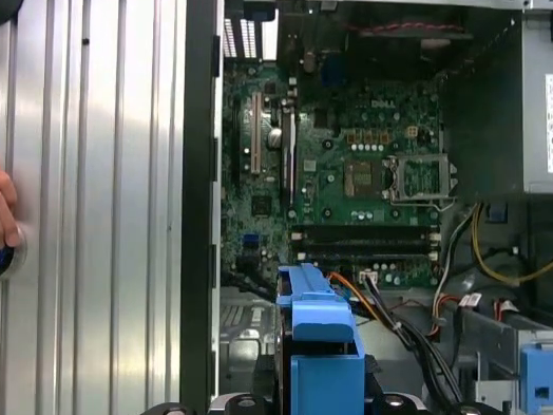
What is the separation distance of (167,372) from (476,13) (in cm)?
45.4

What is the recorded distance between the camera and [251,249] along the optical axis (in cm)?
44.7

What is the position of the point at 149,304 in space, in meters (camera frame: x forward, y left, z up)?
(0.466, 0.141, -0.108)

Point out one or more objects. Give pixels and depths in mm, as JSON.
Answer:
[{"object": "counter", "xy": [89, 271], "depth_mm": 466}]

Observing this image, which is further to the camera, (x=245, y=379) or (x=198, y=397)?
(x=245, y=379)

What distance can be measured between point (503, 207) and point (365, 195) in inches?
6.40

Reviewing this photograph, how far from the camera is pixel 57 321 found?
0.463 metres

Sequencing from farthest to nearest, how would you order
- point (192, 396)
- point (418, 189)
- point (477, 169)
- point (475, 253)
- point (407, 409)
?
point (418, 189) > point (475, 253) > point (477, 169) > point (192, 396) > point (407, 409)

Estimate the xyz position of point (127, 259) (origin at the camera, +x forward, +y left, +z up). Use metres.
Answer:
(0.467, 0.166, -0.058)

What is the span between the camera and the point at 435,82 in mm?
463

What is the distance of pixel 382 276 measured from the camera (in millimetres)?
448

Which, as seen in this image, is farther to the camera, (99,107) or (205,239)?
(99,107)

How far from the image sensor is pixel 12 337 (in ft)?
1.507

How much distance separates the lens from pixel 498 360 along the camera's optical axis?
33.4 centimetres

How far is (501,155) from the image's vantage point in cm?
34.8

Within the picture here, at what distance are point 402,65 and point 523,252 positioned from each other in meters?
0.260

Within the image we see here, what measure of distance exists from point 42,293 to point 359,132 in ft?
1.283

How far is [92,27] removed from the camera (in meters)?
0.479
